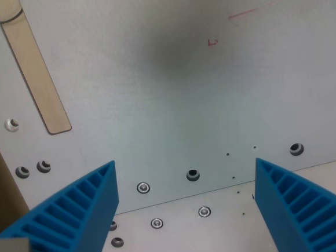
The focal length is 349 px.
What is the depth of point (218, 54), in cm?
31.6
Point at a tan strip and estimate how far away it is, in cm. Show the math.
Pixel: (36, 69)
Edges: (20, 70), (44, 60)
Span in pixels = √((44 − 20)² + (70 − 60)²) = 26 px
Actual span ≈ 2.4 cm
Depth = focal length × actual span ÷ span in pixels = 349 × 2.4 ÷ 26 = 32.2 cm
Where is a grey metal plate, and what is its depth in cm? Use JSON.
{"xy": [186, 98], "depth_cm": 33.2}
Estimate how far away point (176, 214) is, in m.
0.386
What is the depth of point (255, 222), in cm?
39.3
